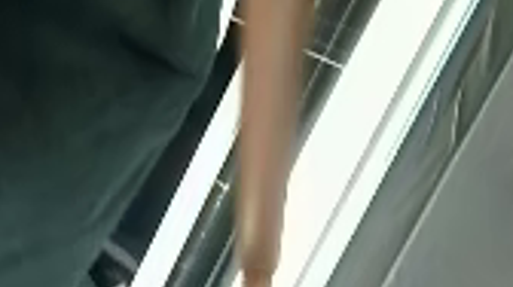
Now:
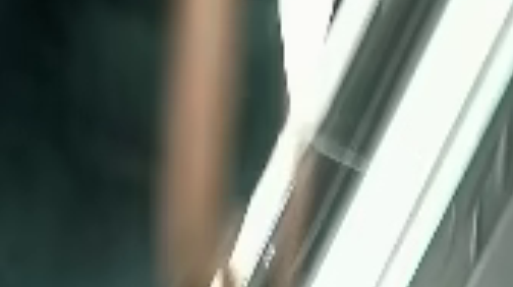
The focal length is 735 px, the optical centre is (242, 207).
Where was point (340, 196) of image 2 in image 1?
[322, 79]
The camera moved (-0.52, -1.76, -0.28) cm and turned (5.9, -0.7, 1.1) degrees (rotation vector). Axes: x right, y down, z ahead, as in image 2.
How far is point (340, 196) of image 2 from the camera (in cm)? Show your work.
Same point in image 1: (322, 79)
Lens distortion: small
With the camera's turn undone = (322, 79) rotated by (-5.9, 0.7, -1.1) degrees = (328, 154)
Parallax in y = 154 − 196 = -42 px
Pixels from centre = 154 − 207 = -53 px
Depth = (focal length × move down − pixels from centre × move ahead) ÷ parallax = (735 × (-1.76) − (-53) × (-0.28)) ÷ (-42) = (-1293.6 − 14.84) ÷ (-42) = -1308.44 ÷ (-42) = 31.2 cm
